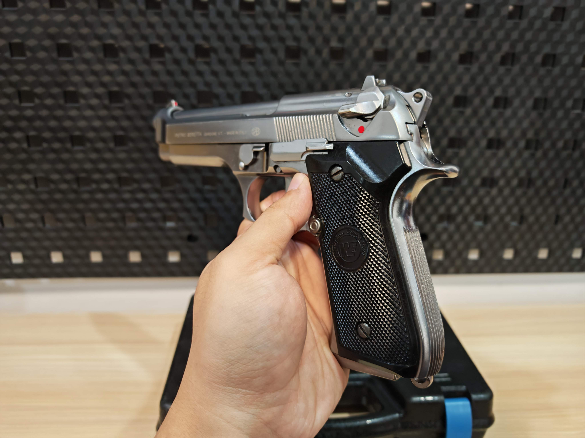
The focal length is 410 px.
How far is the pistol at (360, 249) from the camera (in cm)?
24.2
